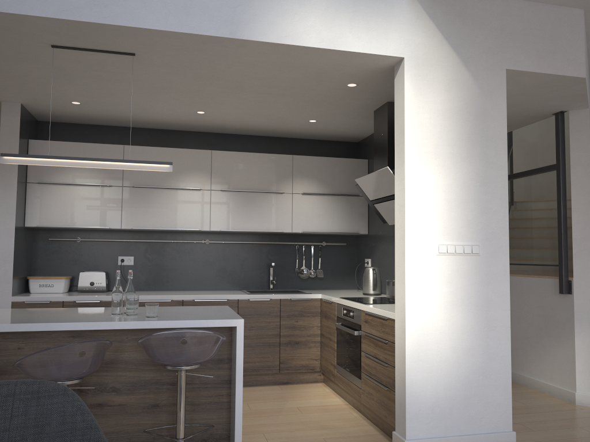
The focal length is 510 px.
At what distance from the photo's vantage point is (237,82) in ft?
12.5

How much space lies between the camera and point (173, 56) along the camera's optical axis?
131 inches

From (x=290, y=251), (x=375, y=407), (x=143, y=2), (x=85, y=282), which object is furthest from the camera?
(x=290, y=251)

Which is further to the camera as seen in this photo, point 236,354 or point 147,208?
point 147,208

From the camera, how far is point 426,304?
10.5 feet

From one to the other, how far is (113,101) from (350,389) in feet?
10.1

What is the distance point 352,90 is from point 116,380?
263 cm

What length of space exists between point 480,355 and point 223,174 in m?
2.91

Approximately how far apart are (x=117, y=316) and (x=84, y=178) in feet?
7.10

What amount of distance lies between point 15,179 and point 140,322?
92.4 inches

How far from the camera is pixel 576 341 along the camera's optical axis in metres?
4.30

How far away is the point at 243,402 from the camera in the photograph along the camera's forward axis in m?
4.22

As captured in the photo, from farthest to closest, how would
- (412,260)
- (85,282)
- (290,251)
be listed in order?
1. (290,251)
2. (85,282)
3. (412,260)

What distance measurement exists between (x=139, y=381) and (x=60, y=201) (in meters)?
2.38

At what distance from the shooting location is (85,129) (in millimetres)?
5064

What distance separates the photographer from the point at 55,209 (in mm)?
4656

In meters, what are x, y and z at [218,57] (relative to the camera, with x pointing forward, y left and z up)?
(3.32, 0.50, 1.06)

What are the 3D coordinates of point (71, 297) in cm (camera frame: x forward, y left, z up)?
(438, 192, -65)

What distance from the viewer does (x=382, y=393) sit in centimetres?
347

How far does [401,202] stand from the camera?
10.7 feet

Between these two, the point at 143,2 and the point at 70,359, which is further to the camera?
the point at 143,2

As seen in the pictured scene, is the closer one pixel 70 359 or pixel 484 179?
pixel 70 359

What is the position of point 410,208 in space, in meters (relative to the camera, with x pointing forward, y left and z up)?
(3.23, -0.73, 0.08)
